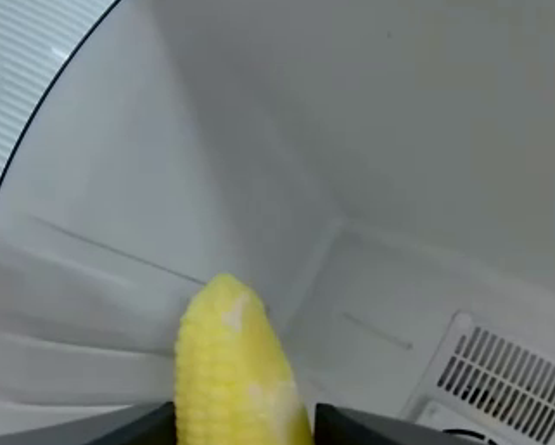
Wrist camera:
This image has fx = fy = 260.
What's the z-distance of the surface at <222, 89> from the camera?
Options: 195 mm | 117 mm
117 mm
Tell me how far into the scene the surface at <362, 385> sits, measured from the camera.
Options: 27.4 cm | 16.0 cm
16.0 cm
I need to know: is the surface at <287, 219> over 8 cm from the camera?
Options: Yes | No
Yes
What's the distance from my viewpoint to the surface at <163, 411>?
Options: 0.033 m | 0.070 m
0.070 m
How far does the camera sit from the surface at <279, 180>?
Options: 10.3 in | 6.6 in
6.6 in
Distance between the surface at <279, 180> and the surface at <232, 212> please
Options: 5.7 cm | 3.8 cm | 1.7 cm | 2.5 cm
3.8 cm
